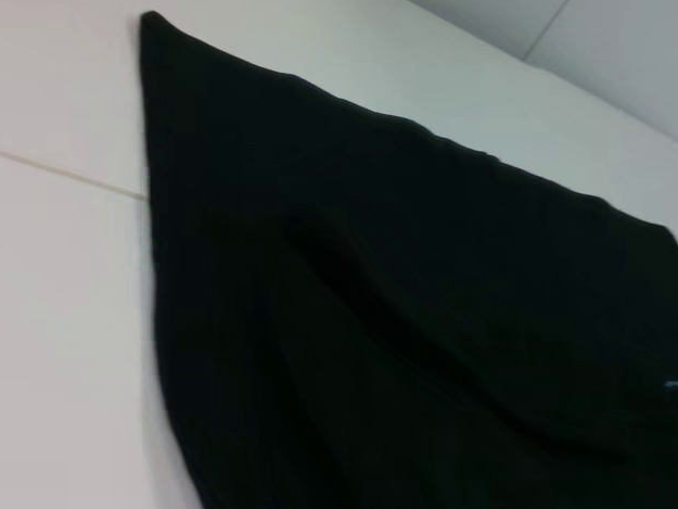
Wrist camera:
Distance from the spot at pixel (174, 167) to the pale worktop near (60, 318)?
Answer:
113mm
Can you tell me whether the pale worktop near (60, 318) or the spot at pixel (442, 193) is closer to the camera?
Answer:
The pale worktop near (60, 318)
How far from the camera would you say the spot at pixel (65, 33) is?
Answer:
358mm
